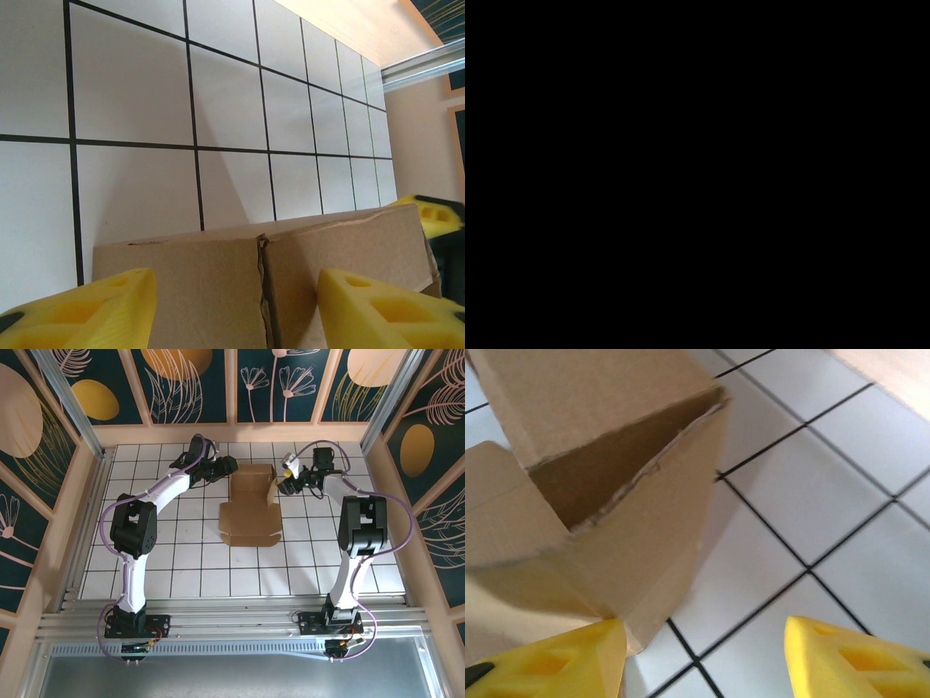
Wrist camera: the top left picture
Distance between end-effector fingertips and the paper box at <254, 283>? Approx. 1.2 centimeters.
